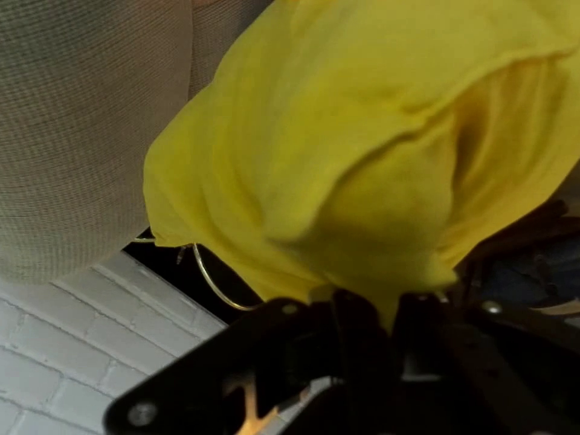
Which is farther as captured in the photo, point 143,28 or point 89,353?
point 89,353

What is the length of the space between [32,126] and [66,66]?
7.1 centimetres

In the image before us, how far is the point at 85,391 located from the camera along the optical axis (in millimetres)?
882

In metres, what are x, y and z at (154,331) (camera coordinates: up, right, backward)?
(-0.262, -0.312, -1.011)

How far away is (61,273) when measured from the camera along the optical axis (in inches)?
24.40

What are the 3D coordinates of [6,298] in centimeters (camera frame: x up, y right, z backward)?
(-14.6, -51.3, -79.3)

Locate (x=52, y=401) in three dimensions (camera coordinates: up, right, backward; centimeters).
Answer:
(-35.0, -45.1, -83.3)

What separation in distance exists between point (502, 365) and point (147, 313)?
100.0cm

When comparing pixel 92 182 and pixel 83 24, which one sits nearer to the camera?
pixel 83 24

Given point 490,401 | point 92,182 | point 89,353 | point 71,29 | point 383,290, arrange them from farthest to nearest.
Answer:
point 89,353, point 92,182, point 71,29, point 383,290, point 490,401

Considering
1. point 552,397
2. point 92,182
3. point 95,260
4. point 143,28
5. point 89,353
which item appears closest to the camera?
point 552,397

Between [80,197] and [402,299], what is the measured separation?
484 mm

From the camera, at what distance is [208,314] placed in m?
1.132

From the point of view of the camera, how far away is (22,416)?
791 millimetres

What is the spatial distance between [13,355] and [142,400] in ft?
2.867

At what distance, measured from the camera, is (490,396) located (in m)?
0.081

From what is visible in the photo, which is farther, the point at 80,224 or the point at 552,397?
the point at 80,224

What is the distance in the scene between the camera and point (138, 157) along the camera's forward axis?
54.4 centimetres

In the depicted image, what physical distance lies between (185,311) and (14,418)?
400 millimetres

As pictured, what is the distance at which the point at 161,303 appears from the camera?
3.385 feet

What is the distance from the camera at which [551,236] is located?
142.2 cm

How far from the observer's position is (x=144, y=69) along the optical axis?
19.10 inches

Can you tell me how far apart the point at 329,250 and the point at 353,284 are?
0.021 metres
